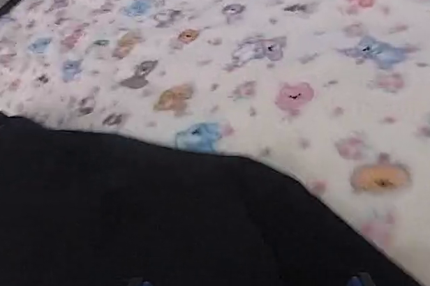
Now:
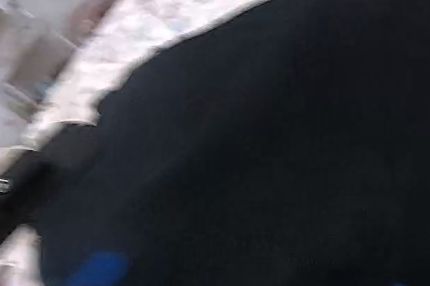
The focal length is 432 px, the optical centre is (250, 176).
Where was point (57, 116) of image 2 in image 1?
out of view
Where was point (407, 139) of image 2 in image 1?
out of view
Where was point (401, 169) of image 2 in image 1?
out of view
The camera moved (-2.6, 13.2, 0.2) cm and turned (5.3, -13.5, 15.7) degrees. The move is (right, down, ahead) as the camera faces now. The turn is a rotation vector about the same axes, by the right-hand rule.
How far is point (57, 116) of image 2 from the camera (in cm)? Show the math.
Match in image 1: out of view, so can't triangulate
Estimated depth ~ 55.5 cm
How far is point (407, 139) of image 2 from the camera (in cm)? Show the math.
Match in image 1: out of view, so can't triangulate
Estimated depth ~ 12.4 cm
